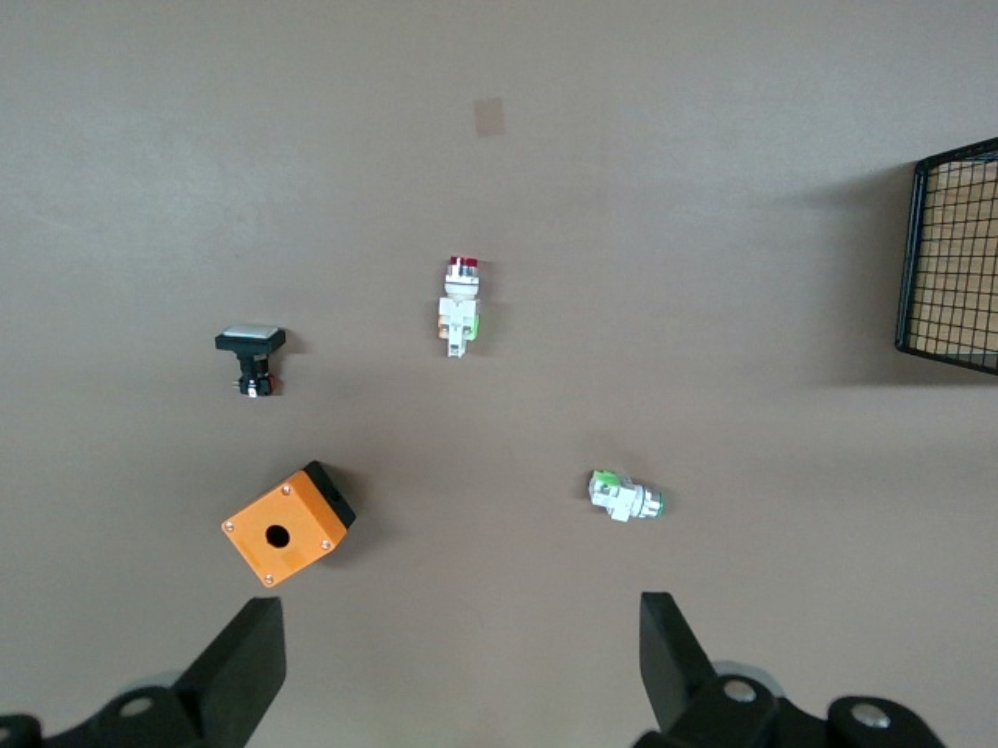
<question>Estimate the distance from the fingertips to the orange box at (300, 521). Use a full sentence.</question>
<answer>The Euclidean distance from the gripper fingertips to the orange box is 15.4 inches.</answer>
